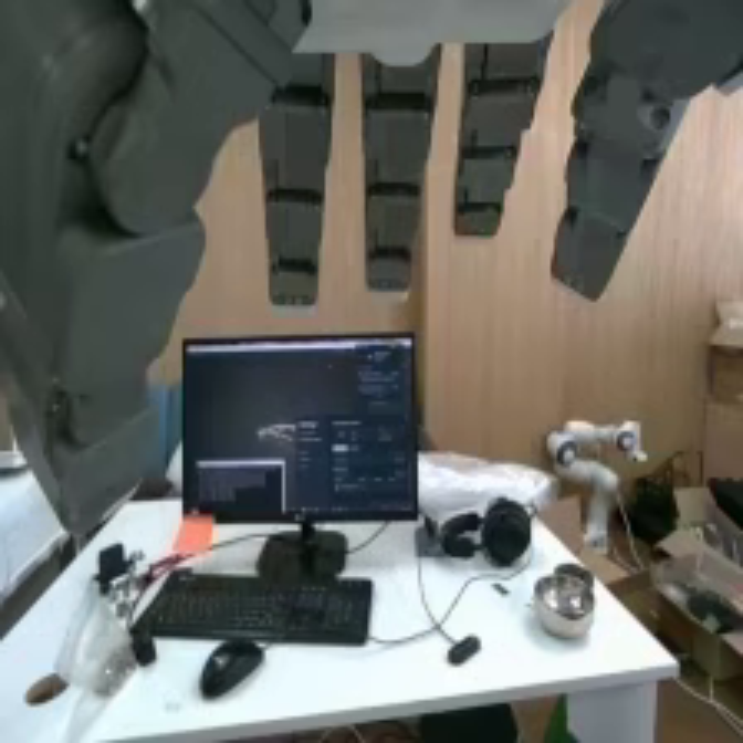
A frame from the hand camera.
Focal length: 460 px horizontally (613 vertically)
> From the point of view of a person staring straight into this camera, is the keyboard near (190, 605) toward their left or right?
right
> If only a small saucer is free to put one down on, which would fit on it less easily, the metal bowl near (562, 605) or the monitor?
the monitor
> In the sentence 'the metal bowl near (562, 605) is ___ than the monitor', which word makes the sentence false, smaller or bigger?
bigger
